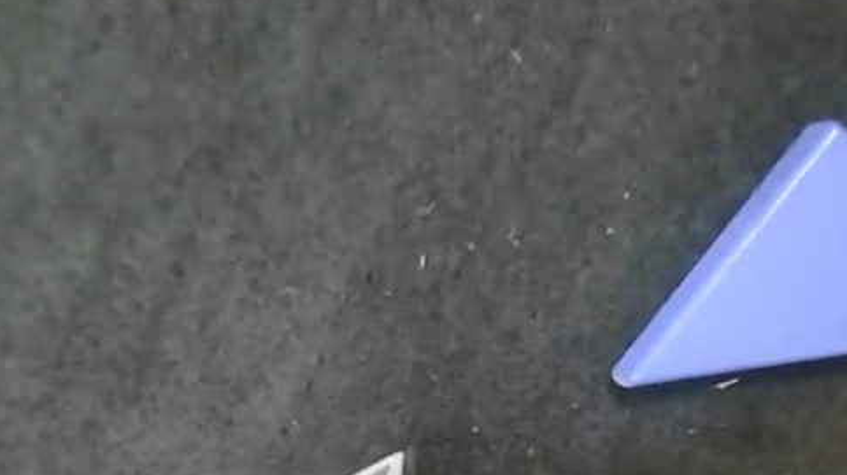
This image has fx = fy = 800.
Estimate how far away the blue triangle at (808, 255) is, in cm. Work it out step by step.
Real size ~ 2.9 cm
Endpoints: (792, 146), (824, 356)
Size in pixels = sqrt((824 - 792)**2 + (356 - 146)**2) = 212 px
Distance from the camera = focal length * real size / size in pixels = 800 * 2.9 / 212 = 10.9 cm
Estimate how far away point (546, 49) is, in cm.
11.0
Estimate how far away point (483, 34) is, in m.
0.11
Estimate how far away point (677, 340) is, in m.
0.11
